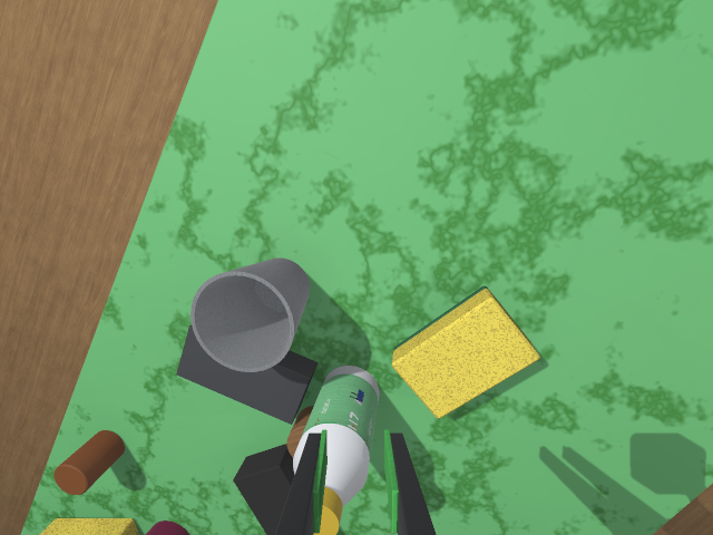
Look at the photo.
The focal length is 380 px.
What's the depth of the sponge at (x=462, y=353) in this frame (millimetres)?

About 307 mm.

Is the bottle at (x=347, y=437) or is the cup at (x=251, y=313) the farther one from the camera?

The cup.

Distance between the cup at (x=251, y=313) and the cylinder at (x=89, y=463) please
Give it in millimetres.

About 244 mm.

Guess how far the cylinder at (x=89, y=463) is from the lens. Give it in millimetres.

About 386 mm.

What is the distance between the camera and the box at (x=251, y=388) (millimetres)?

About 348 mm.

